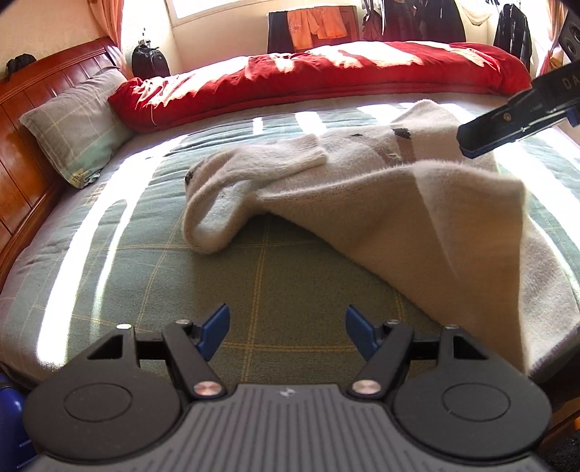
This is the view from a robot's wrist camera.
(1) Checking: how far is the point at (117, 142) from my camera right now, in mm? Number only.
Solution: 847
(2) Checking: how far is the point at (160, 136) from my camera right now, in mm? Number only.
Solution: 833
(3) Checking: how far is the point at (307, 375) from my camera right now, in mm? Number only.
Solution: 235
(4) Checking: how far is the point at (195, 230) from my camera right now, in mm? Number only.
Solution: 331
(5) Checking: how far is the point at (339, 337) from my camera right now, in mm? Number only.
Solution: 255
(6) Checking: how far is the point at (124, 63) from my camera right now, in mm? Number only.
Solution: 1071
